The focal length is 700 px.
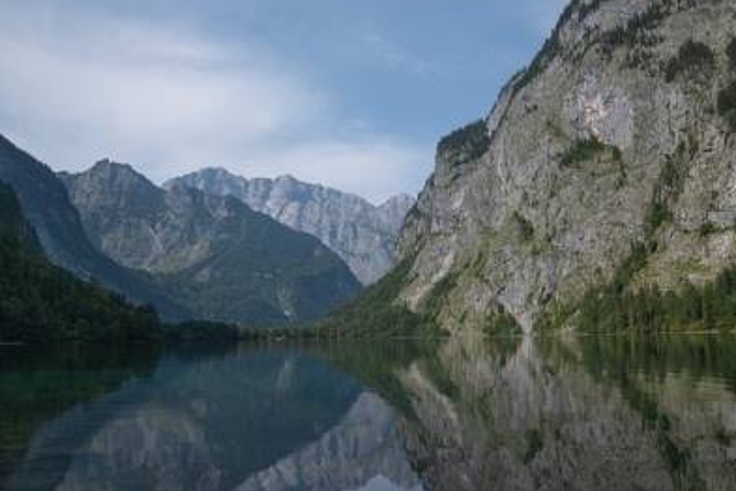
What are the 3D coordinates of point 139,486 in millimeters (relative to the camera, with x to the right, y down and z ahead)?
(-7512, 8051, 23570)

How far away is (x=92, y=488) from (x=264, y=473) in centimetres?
625

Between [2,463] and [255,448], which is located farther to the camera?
[255,448]

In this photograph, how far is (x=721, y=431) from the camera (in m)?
26.3

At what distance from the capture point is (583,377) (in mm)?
59994

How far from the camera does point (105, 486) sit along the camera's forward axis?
23240mm

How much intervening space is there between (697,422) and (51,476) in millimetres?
25386

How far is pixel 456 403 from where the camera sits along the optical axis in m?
48.0

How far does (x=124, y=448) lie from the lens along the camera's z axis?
3017cm

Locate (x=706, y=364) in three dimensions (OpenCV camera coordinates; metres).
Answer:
(32.94, 11.60, 65.09)

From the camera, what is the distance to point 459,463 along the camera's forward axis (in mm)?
26616

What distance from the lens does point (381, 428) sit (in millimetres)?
37895

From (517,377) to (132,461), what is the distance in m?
48.0

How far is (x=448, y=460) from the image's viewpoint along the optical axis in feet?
91.1

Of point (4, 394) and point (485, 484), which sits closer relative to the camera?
point (485, 484)

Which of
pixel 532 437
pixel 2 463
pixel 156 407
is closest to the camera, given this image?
pixel 2 463

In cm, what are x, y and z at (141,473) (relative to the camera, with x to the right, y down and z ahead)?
(-809, 827, 2561)

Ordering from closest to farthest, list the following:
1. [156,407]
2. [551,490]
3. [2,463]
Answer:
[551,490], [2,463], [156,407]

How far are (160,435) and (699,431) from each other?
2454 centimetres

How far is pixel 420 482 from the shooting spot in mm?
24378

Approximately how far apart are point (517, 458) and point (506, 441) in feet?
13.2

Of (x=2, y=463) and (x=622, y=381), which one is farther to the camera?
(x=622, y=381)

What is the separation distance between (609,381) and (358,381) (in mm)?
29105
